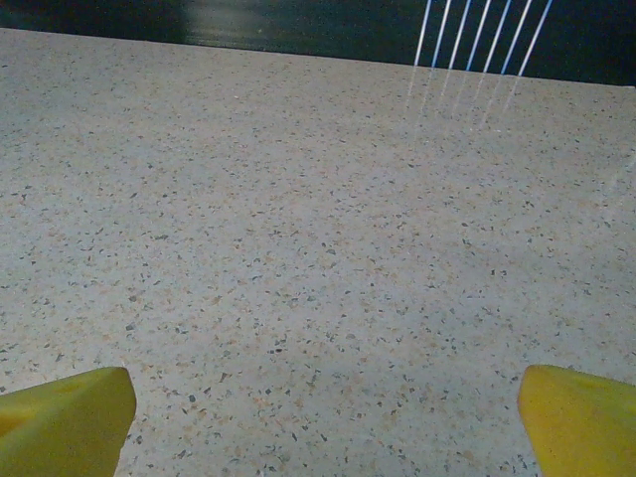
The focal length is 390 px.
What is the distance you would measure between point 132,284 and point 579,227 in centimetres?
28.0

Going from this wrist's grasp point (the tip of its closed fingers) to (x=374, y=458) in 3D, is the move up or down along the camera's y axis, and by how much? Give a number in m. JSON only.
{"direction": "down", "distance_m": 0.053}

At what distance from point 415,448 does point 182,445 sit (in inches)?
3.76

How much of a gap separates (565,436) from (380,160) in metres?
0.24

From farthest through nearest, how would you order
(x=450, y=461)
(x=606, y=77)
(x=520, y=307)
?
(x=606, y=77) → (x=520, y=307) → (x=450, y=461)

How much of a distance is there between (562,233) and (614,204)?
0.06m

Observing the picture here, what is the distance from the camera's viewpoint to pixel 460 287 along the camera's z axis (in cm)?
21.7

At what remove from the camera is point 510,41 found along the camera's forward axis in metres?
0.40

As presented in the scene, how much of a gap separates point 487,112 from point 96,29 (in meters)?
0.44

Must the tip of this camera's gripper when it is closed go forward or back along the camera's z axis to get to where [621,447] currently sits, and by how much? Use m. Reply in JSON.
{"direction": "back", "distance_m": 0.030}

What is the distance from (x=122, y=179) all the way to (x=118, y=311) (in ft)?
0.37

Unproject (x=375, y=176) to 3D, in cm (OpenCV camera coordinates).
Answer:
(4.0, -4.8, 28.3)

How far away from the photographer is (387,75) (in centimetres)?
40.0

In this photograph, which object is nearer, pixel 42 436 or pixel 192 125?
pixel 42 436

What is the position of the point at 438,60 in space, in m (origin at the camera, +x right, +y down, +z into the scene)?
(0.129, -0.198, 0.418)

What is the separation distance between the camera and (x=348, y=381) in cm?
17.8

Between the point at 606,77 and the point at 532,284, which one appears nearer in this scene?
the point at 532,284

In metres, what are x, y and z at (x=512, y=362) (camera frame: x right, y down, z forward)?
(0.094, 0.058, 0.188)

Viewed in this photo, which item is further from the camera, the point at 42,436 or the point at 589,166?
the point at 589,166

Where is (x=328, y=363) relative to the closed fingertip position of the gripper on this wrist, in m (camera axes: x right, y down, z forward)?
(0.003, 0.022, 0.091)

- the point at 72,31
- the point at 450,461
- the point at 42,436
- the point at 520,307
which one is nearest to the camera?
the point at 42,436

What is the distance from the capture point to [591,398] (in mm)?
71

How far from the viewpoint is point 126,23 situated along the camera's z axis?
0.43m

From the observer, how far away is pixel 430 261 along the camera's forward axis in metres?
0.23

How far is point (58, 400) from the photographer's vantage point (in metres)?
0.07

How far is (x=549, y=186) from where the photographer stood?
285 millimetres

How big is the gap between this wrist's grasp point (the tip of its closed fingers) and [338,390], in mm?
88
